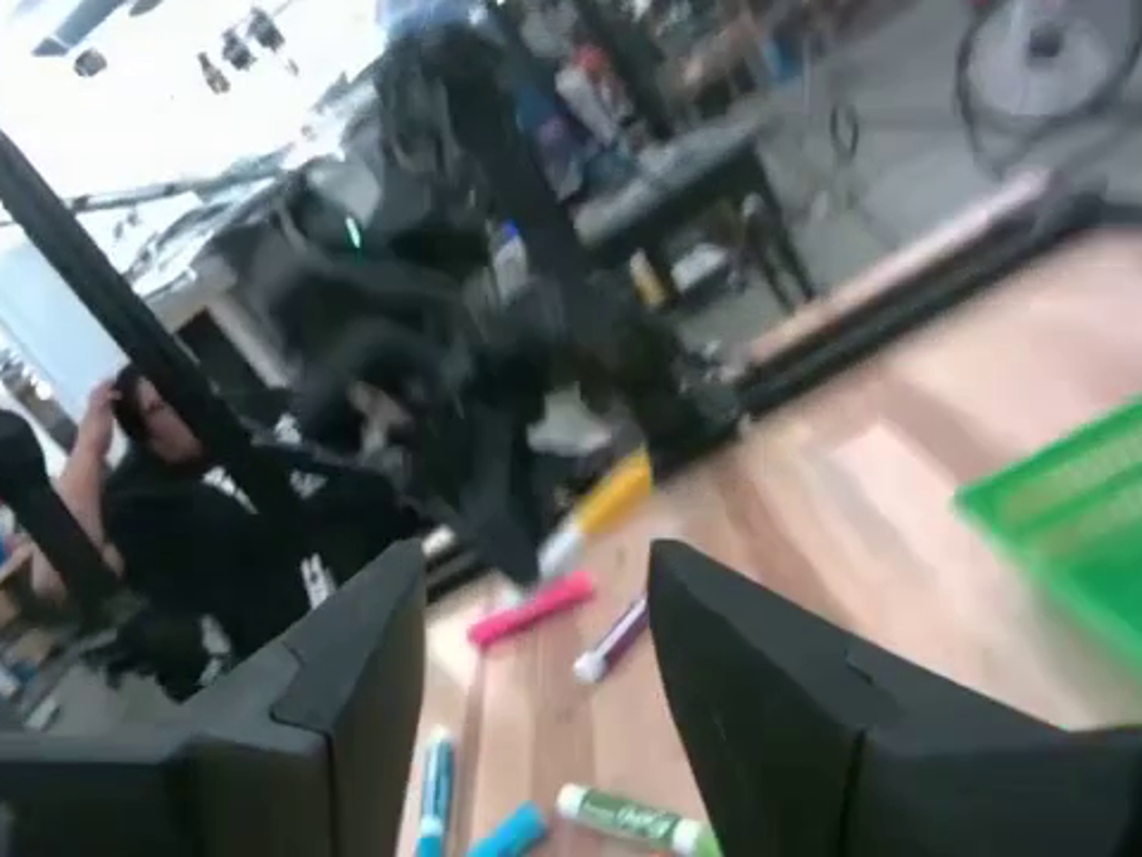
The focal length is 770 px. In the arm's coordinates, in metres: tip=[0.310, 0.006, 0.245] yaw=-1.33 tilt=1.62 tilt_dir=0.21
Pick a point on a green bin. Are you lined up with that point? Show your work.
Green bin: pixel (1102, 513)
Spot straight below the gripper: below the image
Error right in the image ~ 0.200 m
Error up in the image ~ 0.238 m
Image right, in the arm's axes = (cos(yaw), sin(yaw)) = (cos(-1.33), sin(-1.33)) = (0.238, -0.971)
Image up, in the arm's axes = (-sin(yaw), cos(yaw)) = (0.971, 0.238)
Move = error right * image right + error up * image up = 0.200 * (0.238, -0.971) + 0.238 * (0.971, 0.238) = (0.279, -0.138) m
New position = tip + move = (0.310, 0.006) + (0.279, -0.138) = (0.589, -0.132) m
Length of the move = sqrt(0.279**2 + (-0.138)**2) = 0.311 m
Lined up (within 0.02 m)? 0.311 >= 0.02, so no
